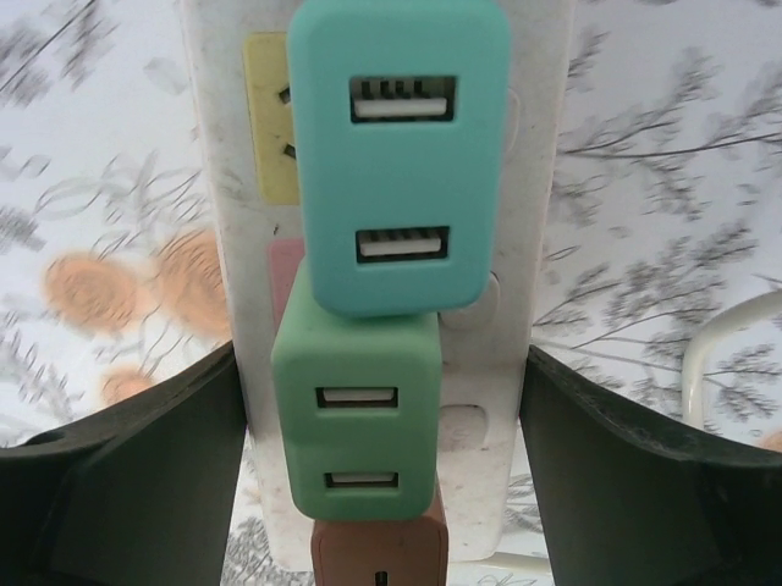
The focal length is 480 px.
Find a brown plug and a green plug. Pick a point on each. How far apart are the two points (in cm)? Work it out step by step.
Brown plug: at (378, 554), depth ≈ 10.7 cm
Green plug: at (354, 427), depth ≈ 9.1 cm
Difference across the image ≈ 3.3 cm
Depth difference = 10.7 − 9.1 = 1.6 cm
Straight-line distance = √(difference across the image² + depth difference²) = √(3.3² + 1.6²) = 3.7 cm
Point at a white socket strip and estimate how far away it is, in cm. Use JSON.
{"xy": [227, 183], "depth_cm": 10.2}
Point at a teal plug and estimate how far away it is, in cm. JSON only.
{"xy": [398, 158], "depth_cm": 7.2}
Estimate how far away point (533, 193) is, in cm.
10.7
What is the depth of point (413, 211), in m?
0.08
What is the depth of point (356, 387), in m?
0.09
